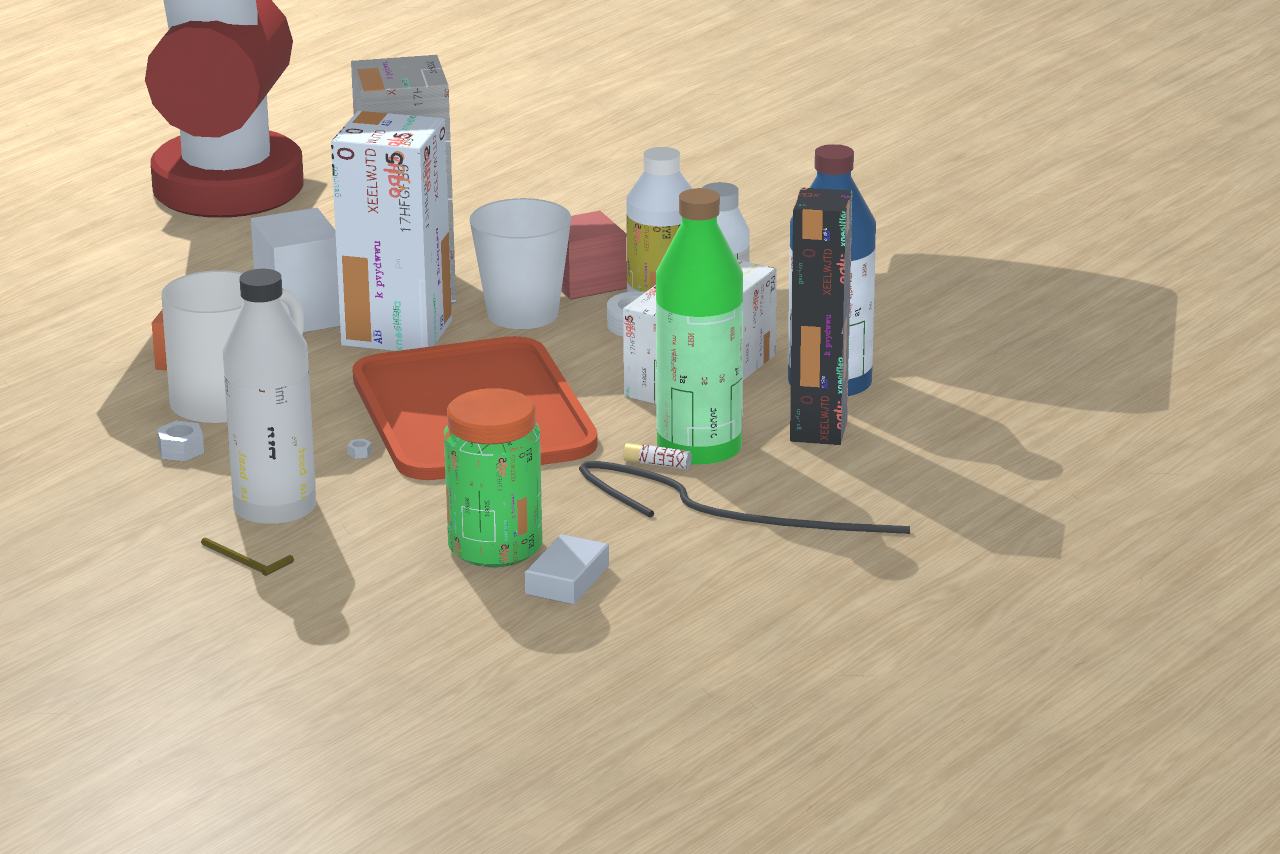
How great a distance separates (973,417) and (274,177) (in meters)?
0.71

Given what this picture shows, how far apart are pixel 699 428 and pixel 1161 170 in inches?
27.94

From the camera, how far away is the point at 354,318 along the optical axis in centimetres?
276.2

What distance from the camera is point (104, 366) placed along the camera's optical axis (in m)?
2.75

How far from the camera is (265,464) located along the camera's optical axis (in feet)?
8.16

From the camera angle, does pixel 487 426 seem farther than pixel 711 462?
No

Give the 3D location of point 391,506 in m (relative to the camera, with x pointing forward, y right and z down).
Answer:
(2.531, -0.183, 0.059)

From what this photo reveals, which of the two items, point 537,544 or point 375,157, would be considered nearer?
point 537,544

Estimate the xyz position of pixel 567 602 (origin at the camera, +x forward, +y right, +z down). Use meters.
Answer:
(2.399, -0.051, 0.123)

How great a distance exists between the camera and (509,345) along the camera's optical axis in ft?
9.06

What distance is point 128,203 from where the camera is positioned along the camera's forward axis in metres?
3.04

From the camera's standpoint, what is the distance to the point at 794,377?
2593mm

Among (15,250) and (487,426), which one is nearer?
(487,426)

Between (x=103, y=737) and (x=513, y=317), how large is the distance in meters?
0.67

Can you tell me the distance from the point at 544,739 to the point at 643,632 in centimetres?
15.2

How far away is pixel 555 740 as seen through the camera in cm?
224.0

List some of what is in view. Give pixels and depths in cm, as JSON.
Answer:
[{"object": "block", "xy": [567, 569], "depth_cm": 240.3}]

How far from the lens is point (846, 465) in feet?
8.48
